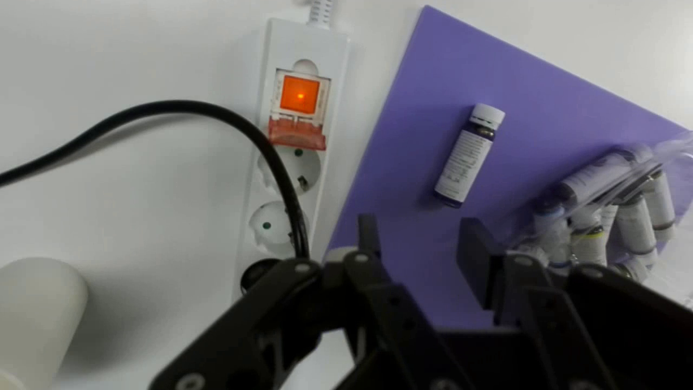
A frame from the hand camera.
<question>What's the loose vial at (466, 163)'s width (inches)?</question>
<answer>Just about 1.0 in.</answer>
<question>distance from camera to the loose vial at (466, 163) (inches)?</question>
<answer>I'd say 11.5 in.</answer>
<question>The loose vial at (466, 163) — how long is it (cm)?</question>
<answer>Looks like 7.6 cm.</answer>
